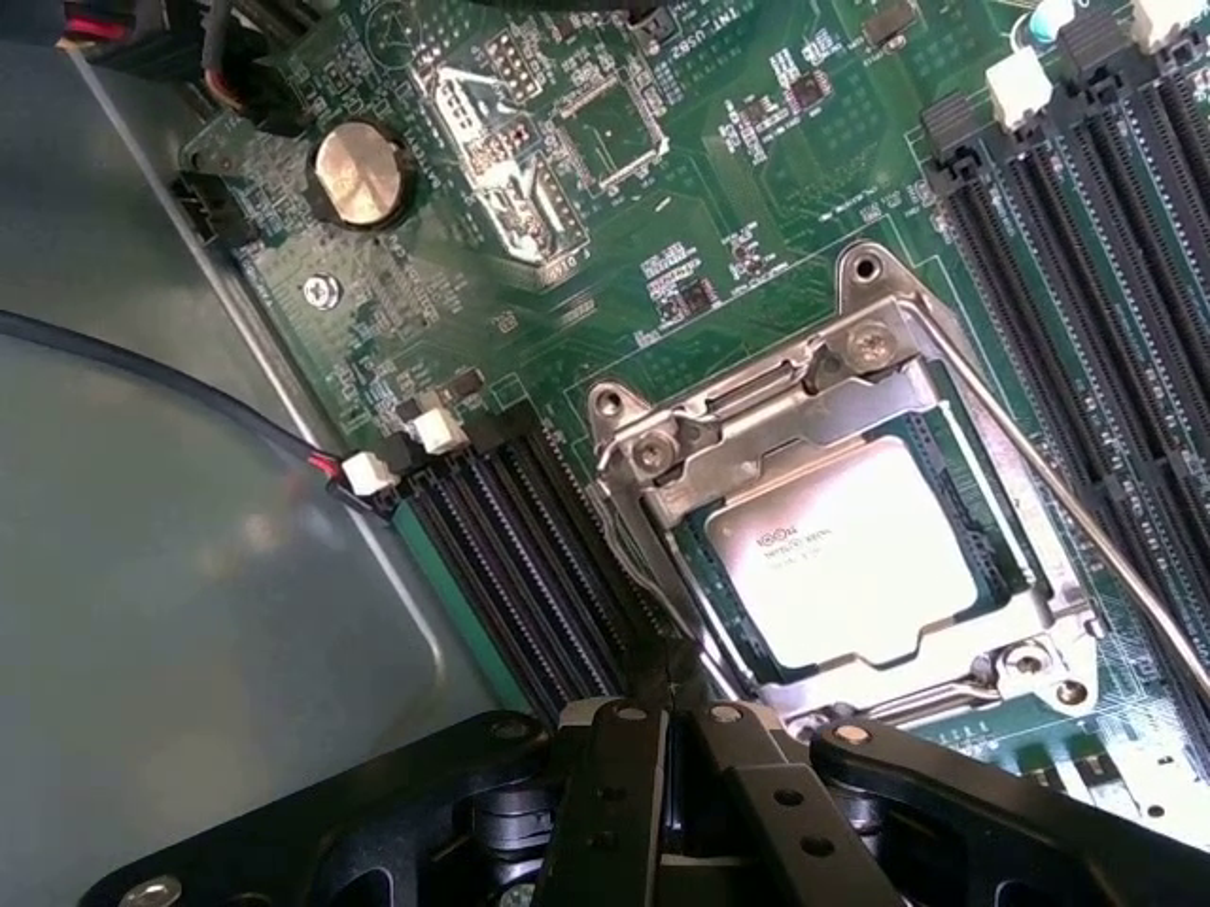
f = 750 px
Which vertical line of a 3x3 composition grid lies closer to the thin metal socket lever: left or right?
right
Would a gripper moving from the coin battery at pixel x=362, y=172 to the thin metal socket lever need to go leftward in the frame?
no
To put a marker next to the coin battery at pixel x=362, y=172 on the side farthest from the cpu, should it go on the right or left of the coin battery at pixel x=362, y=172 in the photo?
left
